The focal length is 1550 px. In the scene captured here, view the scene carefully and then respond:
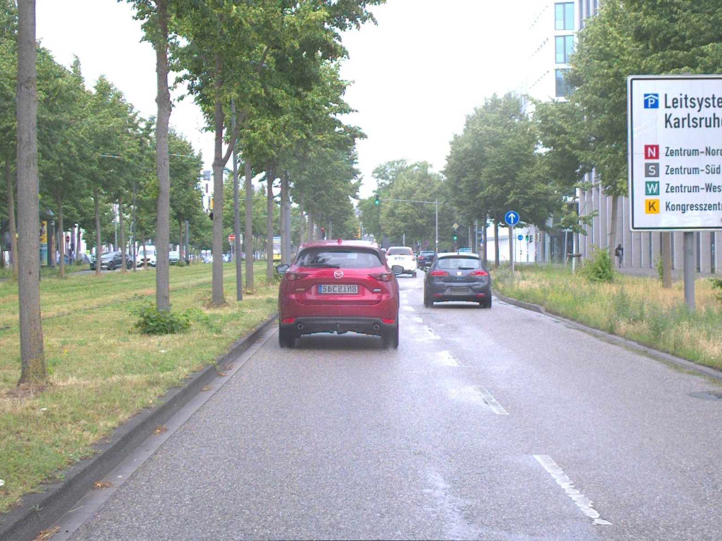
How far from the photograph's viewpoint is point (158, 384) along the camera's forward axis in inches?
584

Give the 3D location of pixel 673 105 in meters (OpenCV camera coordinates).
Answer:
(6.02, -3.16, 29.79)

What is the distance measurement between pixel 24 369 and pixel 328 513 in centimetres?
961

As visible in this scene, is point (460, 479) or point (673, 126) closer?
point (460, 479)

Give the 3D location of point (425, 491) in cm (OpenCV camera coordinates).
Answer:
(41, 139, 977)

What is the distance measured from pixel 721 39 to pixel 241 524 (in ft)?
88.6

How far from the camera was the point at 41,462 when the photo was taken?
9.54 meters

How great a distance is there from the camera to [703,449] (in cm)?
1200

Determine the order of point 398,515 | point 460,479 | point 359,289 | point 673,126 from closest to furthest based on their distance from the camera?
point 398,515, point 460,479, point 359,289, point 673,126

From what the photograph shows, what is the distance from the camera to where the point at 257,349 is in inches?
891

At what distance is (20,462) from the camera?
962 cm

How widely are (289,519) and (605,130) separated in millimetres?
36507

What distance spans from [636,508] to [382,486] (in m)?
1.65

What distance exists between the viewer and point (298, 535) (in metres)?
8.18

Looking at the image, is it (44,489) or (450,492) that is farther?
(450,492)

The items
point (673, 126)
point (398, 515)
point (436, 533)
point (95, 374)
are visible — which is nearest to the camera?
point (436, 533)

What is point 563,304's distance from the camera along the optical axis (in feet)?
119

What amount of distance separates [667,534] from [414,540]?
4.66ft

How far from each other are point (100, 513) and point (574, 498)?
2897mm

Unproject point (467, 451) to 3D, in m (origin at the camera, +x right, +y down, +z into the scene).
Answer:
(0.81, 1.36, 11.74)

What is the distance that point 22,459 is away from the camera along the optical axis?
9.64 meters

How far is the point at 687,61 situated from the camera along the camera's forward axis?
111ft

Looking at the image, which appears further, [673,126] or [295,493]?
[673,126]
